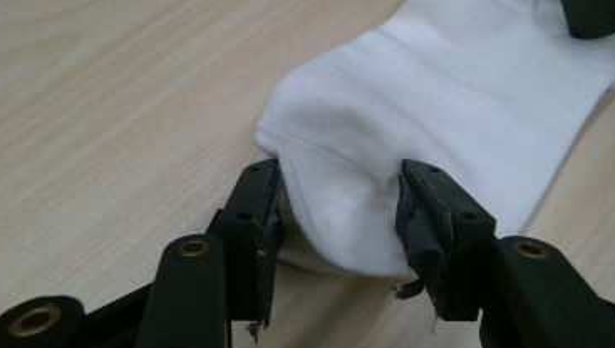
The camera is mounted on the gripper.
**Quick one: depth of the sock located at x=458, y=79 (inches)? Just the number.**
5.1

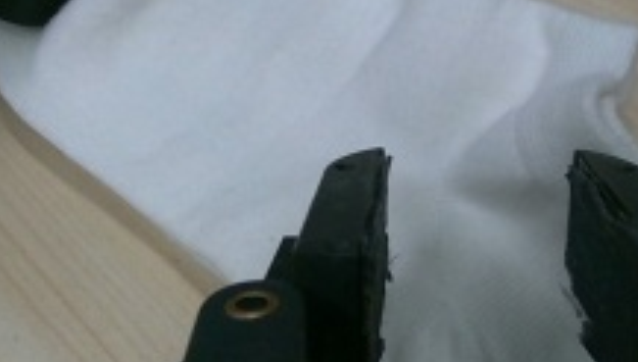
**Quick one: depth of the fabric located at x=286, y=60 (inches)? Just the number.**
5.5

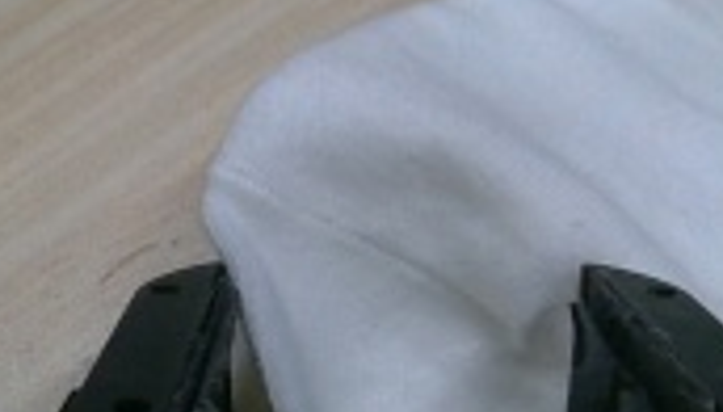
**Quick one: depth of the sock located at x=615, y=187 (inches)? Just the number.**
4.7

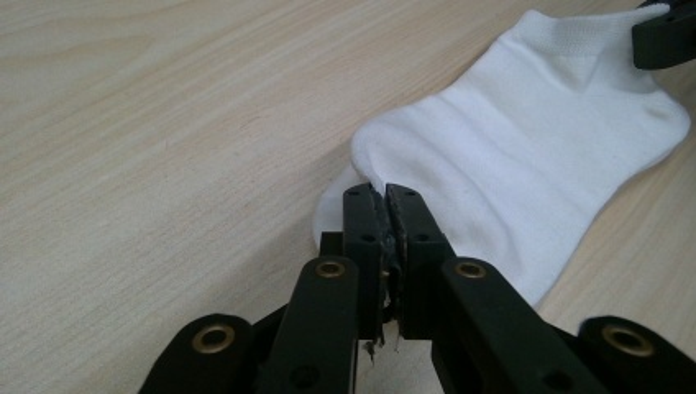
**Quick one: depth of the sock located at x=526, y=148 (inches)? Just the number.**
5.8

